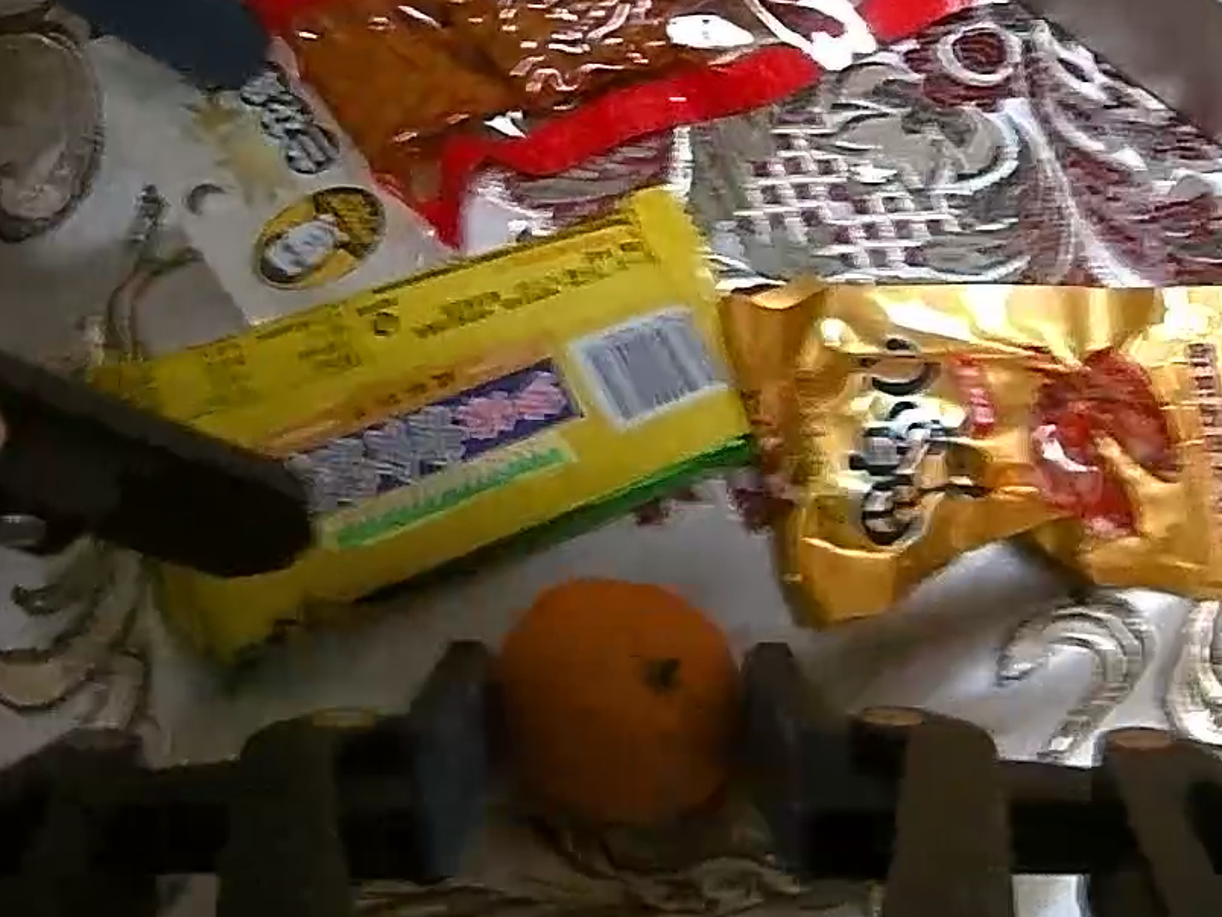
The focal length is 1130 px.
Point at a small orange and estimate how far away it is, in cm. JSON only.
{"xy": [617, 685], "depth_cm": 14.0}
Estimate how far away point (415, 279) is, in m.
0.19
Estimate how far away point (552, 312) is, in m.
0.19
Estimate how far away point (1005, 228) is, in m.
0.20
